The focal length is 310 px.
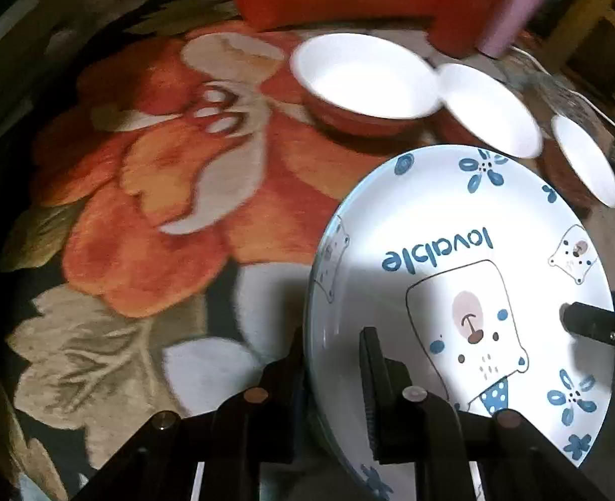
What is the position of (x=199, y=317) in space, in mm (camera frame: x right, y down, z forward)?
(-63, 38, 167)

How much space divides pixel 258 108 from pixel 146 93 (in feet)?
0.35

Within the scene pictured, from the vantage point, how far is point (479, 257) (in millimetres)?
148

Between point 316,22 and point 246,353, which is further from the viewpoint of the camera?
point 316,22

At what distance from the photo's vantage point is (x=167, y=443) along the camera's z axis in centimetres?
6.0

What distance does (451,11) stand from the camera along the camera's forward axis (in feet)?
0.84

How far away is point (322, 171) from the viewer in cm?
21.2

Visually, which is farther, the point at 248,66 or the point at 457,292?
the point at 248,66

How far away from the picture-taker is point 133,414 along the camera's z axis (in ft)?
0.46

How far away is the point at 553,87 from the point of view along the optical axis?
11.18 inches

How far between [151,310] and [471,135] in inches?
9.45

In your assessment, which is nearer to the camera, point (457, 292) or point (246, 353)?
point (457, 292)

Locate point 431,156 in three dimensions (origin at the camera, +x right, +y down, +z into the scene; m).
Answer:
(0.059, -0.046, 0.136)

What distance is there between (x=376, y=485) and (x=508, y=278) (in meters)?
0.13

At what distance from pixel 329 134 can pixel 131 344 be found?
20.0cm

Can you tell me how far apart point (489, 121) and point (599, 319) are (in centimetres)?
20.4

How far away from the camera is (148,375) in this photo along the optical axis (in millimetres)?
151

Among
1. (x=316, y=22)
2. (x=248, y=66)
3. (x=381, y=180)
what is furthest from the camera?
(x=316, y=22)

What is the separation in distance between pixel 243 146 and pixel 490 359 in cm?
20.7

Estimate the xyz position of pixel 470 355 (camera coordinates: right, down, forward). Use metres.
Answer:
(0.080, 0.052, 0.131)

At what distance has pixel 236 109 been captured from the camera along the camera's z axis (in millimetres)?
224

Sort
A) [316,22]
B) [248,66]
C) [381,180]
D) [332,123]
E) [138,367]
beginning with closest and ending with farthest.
[381,180]
[138,367]
[332,123]
[248,66]
[316,22]

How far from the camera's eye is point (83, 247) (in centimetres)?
17.0
